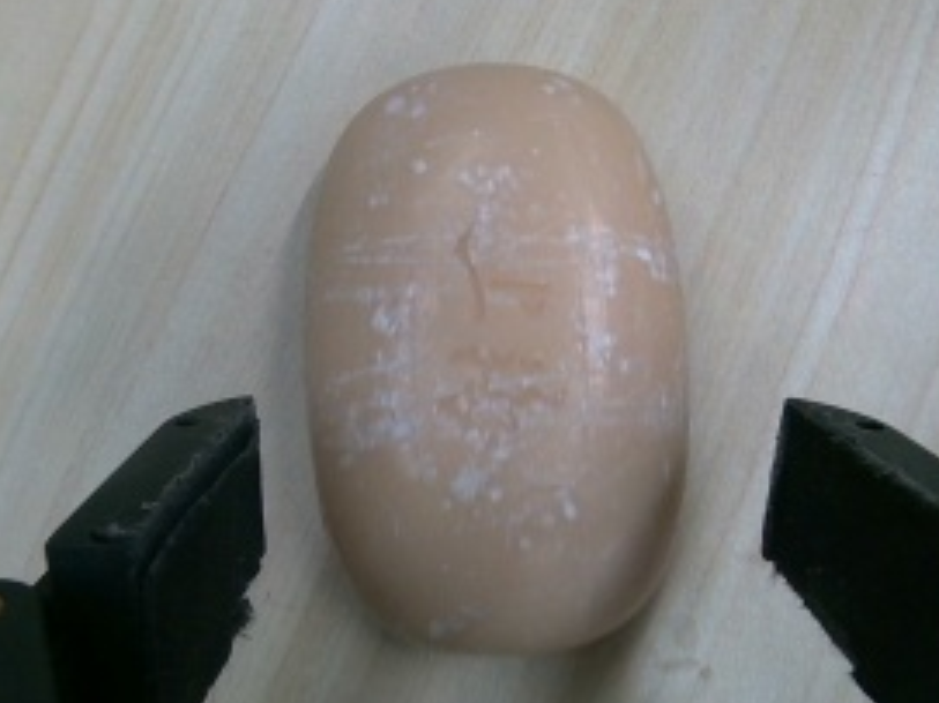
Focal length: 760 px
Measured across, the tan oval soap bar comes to 0.056 metres.
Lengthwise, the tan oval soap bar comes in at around 0.088 metres.
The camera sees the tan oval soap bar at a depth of 0.106 metres.
